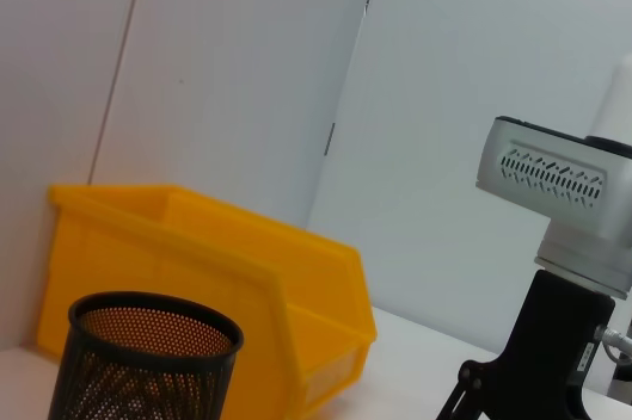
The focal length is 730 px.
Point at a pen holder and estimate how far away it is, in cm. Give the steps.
Location: (137, 396)
Opposite edges: (58, 371), (222, 405)
Span in the image = sqrt((222 - 58)^2 + (405 - 371)^2) = 167 px
Real span: about 7.6 cm
Distance from the camera = focal length * real span / span in the image = 730 * 7.6 / 167 = 33.2 cm
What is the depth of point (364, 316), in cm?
57.7
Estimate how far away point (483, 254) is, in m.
0.863
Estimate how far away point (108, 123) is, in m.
0.541
